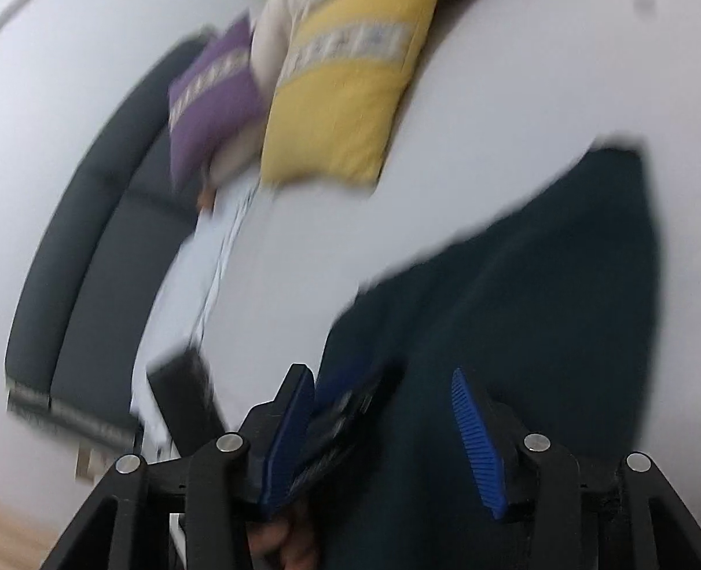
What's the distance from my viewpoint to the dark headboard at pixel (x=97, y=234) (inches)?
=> Close to 47.6 inches.
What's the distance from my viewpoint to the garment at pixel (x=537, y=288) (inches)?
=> Close to 6.2 inches.
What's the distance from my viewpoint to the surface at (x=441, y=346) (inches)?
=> Close to 7.5 inches.
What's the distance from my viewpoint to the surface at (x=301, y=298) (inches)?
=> Close to 15.8 inches.
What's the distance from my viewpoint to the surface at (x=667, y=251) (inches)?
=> Close to 4.6 inches.
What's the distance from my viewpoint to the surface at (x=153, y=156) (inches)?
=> Close to 51.5 inches.
